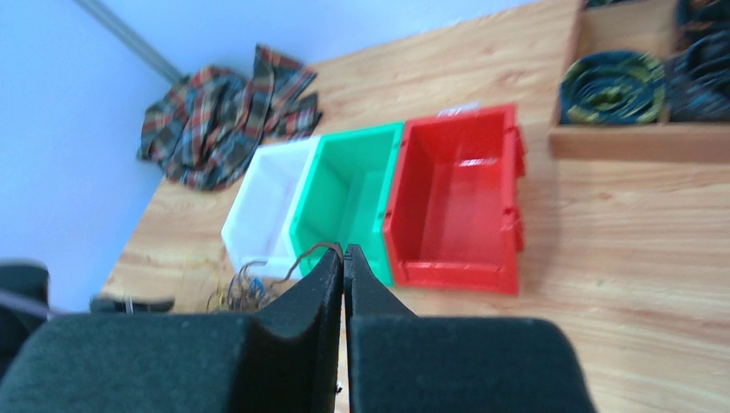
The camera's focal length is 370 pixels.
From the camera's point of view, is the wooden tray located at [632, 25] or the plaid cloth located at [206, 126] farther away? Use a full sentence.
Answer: Of the plaid cloth located at [206, 126] and the wooden tray located at [632, 25], the one with the larger depth is the plaid cloth.
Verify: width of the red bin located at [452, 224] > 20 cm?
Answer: nope
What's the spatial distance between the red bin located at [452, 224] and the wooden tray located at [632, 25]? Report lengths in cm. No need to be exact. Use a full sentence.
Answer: The estimated distance from the wooden tray located at [632, 25] to the red bin located at [452, 224] is 30 cm.
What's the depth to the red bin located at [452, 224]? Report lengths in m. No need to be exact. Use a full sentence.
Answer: The depth of the red bin located at [452, 224] is 0.42 m.
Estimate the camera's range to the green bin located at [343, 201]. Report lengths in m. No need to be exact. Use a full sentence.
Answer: The green bin located at [343, 201] lies at roughly 0.50 m from the camera.
